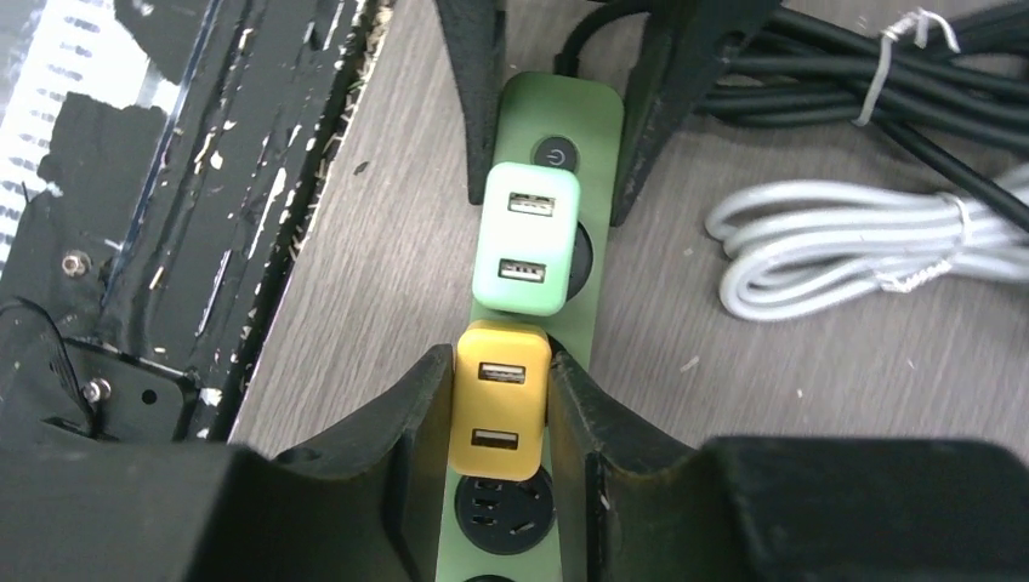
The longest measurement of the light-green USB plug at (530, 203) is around 3.9cm.
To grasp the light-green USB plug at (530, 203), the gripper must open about 2.5cm.
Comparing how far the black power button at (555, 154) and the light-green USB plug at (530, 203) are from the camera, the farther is the black power button.
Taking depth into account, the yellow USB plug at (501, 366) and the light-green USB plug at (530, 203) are 4.4cm apart.
